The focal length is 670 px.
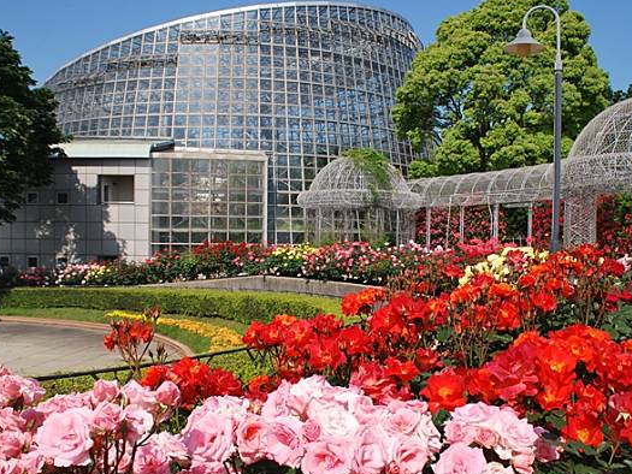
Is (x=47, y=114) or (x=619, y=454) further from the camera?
(x=47, y=114)

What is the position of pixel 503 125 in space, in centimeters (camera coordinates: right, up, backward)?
(597, 354, -2147)

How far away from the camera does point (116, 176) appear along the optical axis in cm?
2377

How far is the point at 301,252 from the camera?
15.8 m

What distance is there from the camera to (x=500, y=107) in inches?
832

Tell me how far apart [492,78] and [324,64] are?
14286 mm

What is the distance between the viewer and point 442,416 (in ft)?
6.31

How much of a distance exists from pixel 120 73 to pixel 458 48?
65.8 ft

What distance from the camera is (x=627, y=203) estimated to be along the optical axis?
1912cm

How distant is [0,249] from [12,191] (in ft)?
16.8

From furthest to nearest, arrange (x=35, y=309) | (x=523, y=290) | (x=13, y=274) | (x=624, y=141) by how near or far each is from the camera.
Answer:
(x=13, y=274), (x=35, y=309), (x=624, y=141), (x=523, y=290)

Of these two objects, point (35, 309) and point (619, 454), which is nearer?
point (619, 454)

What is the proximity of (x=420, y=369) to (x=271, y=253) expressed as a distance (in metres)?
13.9

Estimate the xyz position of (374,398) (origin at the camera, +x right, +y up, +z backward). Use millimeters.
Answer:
(175, -480, -2002)

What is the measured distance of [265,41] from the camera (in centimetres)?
3383

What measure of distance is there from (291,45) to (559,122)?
26.0 meters

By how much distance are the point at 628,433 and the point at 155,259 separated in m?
18.7

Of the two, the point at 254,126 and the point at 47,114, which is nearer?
the point at 47,114

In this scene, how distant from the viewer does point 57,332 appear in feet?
47.5

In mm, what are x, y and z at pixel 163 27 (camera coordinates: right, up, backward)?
(-8160, 11212, -35482)

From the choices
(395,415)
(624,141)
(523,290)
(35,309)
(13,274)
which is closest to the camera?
(395,415)

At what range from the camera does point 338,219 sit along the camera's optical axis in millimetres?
22131

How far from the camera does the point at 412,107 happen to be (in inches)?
926
